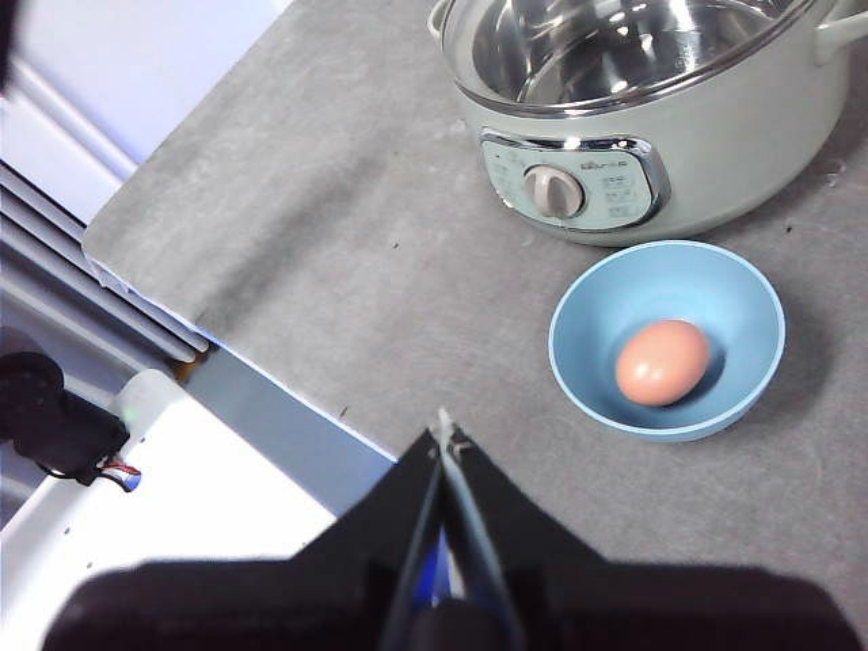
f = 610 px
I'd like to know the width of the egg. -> 2.2 in
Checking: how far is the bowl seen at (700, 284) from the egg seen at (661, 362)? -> 2.4 in
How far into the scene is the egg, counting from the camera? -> 13.4 in
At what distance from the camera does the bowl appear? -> 14.4 in
